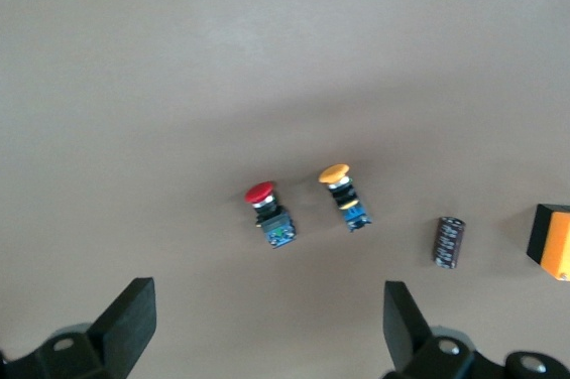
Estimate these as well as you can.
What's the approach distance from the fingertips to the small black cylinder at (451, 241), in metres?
The small black cylinder at (451, 241): 0.320 meters.
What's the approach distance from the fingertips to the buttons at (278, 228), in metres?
The buttons at (278, 228): 0.315 meters.
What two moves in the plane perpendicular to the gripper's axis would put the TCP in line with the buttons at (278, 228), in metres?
Move the gripper 0.011 meters left and 0.076 meters down.
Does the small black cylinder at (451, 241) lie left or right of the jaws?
Right, that's it.
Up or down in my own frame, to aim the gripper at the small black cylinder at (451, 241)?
The gripper should go down.
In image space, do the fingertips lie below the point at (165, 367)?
No.
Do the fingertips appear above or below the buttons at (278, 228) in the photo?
The fingertips appear below the buttons at (278, 228) in the photo.
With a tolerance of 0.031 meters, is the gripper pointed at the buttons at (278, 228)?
no
